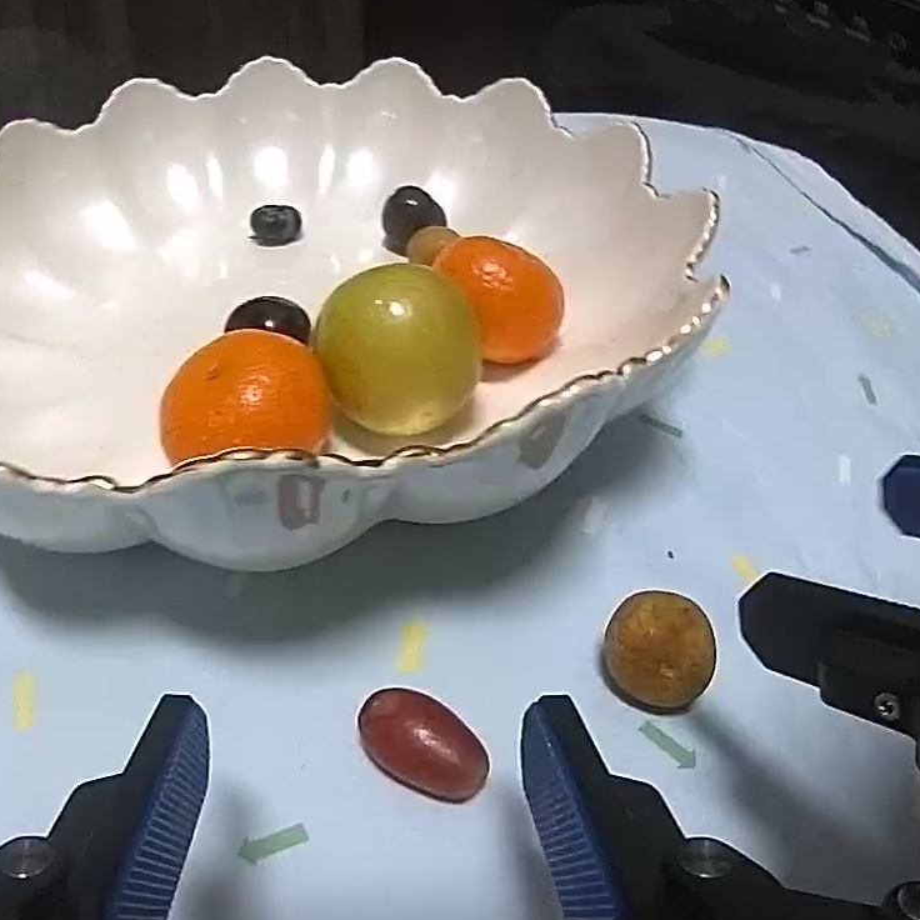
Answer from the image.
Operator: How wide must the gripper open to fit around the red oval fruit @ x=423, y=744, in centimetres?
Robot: 1.9 cm wide.
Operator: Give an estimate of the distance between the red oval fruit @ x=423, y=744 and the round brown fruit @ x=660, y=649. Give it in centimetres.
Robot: Around 5.6 cm.
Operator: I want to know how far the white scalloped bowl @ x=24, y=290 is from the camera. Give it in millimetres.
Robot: About 271 mm.
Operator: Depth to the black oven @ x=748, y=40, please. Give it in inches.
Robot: 15.9 in.
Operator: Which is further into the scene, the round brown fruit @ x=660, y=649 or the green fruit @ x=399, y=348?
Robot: Farther: the green fruit
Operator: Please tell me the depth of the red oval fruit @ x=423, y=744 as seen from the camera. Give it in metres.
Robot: 0.152 m from the camera.
